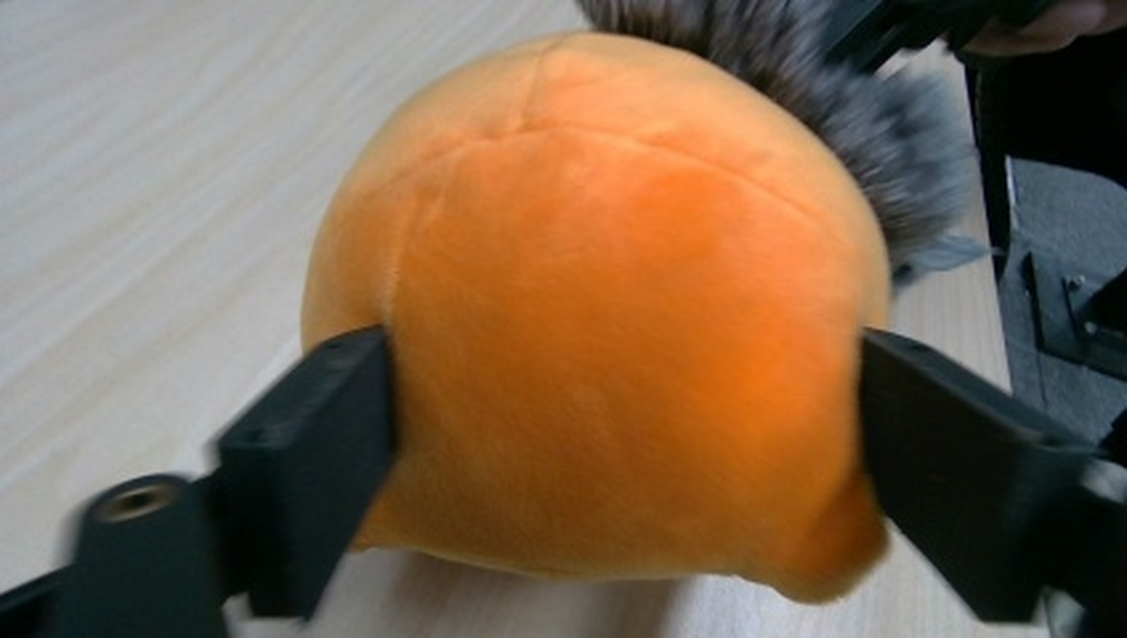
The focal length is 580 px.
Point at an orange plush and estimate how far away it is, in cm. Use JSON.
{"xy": [599, 237], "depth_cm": 7.9}
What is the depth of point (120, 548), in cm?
5.2
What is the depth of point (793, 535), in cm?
8.2
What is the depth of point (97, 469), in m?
0.152
